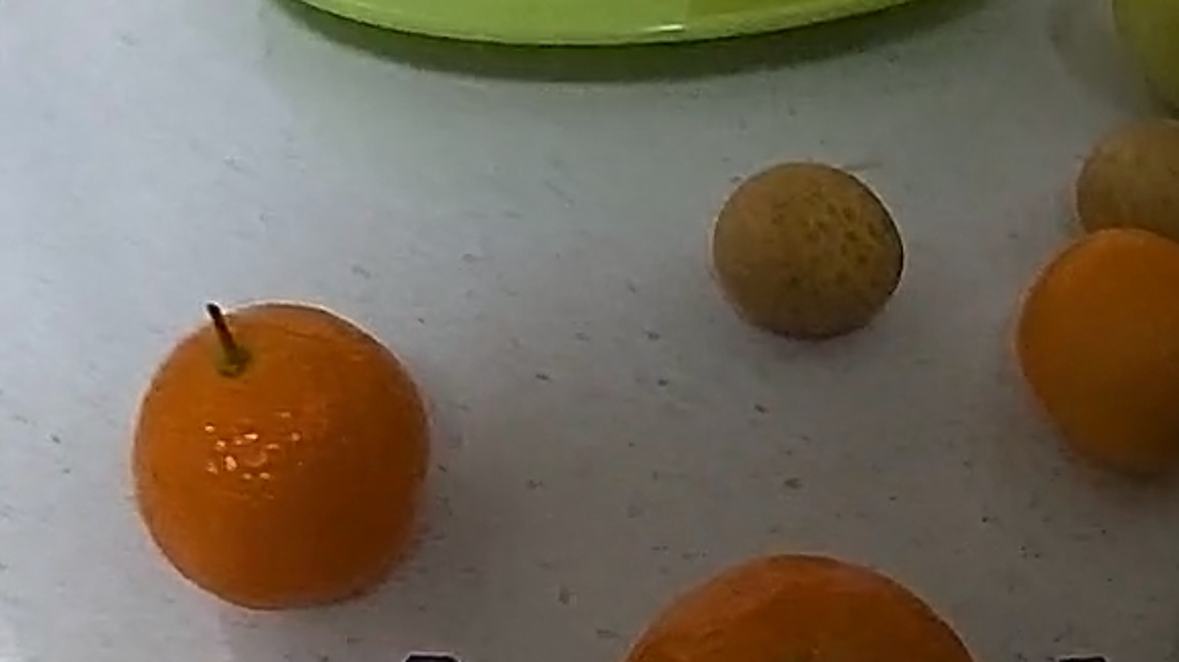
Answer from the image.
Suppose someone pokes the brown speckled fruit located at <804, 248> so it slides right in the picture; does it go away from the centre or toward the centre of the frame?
Away from the centre.
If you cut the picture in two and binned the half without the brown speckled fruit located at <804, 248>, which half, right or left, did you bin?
Left.
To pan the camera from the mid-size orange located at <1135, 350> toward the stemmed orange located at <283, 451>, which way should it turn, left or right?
Left.
